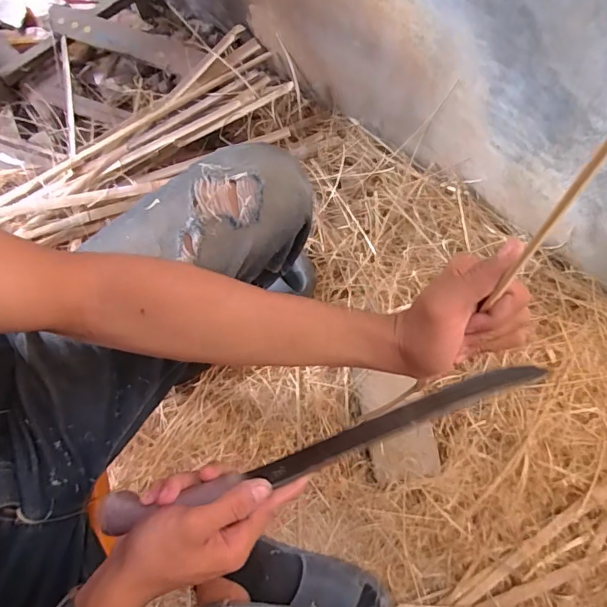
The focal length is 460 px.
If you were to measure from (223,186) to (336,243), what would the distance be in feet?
1.513

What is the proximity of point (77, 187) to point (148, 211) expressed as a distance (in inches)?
21.73

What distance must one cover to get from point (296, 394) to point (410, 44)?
0.595 meters

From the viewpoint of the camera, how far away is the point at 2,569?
43.3 cm

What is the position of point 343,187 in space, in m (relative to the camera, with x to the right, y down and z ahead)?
(0.078, -0.225, 0.899)

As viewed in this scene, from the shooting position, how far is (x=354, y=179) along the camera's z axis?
2.956 ft

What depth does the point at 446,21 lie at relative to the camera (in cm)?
63.8

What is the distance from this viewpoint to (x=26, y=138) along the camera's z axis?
1006 mm

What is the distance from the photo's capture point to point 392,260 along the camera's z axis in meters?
0.858

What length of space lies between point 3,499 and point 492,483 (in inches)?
24.85

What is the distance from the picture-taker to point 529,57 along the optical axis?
585 millimetres

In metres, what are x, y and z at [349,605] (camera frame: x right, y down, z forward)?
(0.067, 0.435, 0.668)

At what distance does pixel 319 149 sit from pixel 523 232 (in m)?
0.414

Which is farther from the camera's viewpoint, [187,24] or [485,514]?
[187,24]

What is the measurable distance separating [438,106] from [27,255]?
0.675 metres

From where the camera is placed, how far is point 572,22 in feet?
1.695

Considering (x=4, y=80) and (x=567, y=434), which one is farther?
(x=4, y=80)

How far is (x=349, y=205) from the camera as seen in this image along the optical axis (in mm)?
886

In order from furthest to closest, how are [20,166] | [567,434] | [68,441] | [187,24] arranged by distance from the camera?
[187,24], [20,166], [567,434], [68,441]

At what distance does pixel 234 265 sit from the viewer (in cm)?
43.5

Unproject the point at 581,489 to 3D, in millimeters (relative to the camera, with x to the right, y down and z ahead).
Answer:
(421, 282, 704)

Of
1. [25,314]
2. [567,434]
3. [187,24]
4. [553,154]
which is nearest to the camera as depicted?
[25,314]
